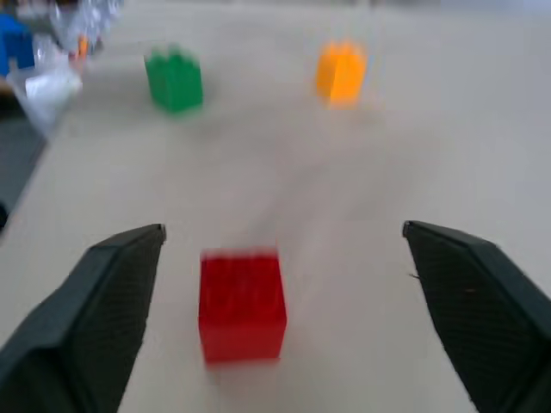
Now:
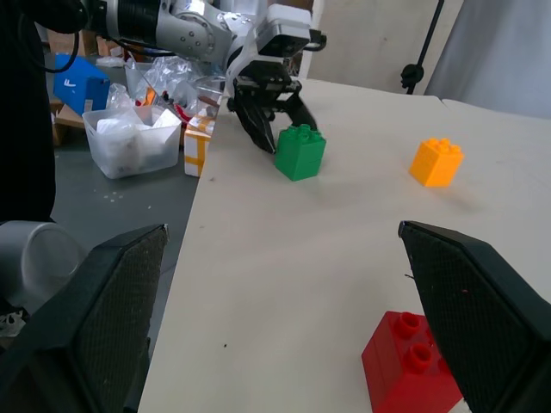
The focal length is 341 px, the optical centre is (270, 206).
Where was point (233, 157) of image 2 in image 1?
[105, 99]
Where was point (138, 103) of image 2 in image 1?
[71, 56]
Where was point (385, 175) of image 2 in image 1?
[285, 95]
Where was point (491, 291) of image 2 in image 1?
on the gripper
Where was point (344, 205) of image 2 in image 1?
[228, 135]
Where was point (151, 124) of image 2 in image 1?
hidden
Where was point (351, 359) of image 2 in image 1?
hidden
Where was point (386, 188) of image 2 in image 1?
[283, 109]
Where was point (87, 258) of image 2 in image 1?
on the gripper
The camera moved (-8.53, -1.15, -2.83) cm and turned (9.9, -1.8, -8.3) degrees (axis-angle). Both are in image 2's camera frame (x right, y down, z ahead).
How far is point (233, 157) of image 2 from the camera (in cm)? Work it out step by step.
Match in image 1: (105, 99)
Lens distortion: small
Without the rotation = (105, 99) rotated by (-9.9, 1.8, 8.3) degrees = (137, 141)
Shift in x = 137 − 233 = -96 px
Pixels from centre = 137 − 270 = -133 px
Depth = (focal length × move right − pixels from centre × move ahead) ÷ shift = (341 × (-8.53) − (-133) × (-2.83)) ÷ (-96) = (-2908.73 − 376.39) ÷ (-96) = -3285.12 ÷ (-96) = 34.2 cm
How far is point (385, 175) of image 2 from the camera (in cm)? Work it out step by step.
Match in image 1: (285, 95)
Lens distortion: small
Without the rotation = (285, 95) rotated by (-9.9, 1.8, 8.3) degrees = (306, 161)
Shift in x = 306 − 385 = -79 px
Pixels from centre = 306 − 270 = 36 px
Depth = (focal length × move right − pixels from centre × move ahead) ÷ shift = (341 × (-8.53) − 36 × (-2.83)) ÷ (-79) = (-2908.73 − (-101.88)) ÷ (-79) = -2806.85 ÷ (-79) = 35.5 cm
